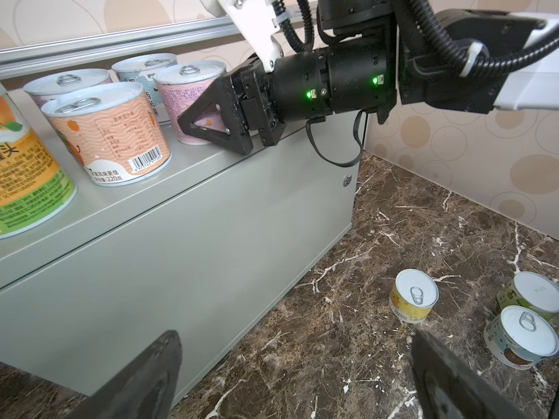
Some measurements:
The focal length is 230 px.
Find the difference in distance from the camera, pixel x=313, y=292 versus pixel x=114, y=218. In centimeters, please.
The depth gap between pixel x=114, y=218 and the farther pixel x=313, y=292 is 30 cm.

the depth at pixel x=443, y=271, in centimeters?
The distance from the camera to pixel x=443, y=271 is 50 cm.

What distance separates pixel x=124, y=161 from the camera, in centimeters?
From where the picture was taken, pixel x=124, y=161 is about 21 cm away.

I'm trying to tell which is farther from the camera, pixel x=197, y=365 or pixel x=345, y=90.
Given pixel x=197, y=365 and pixel x=345, y=90, the farther one from the lens is pixel x=197, y=365.

